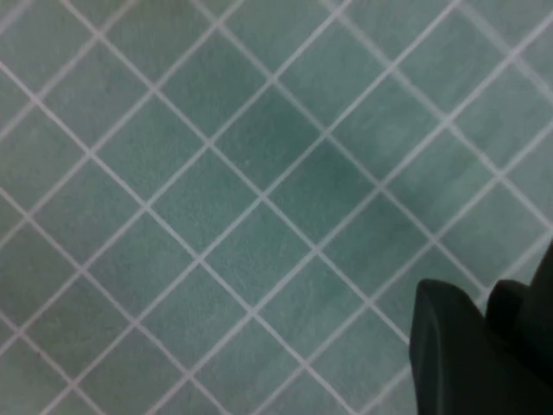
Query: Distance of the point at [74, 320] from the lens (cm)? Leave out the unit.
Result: 27.8
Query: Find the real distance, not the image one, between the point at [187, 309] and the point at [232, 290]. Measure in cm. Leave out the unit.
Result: 2.6
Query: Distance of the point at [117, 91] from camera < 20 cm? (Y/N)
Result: N
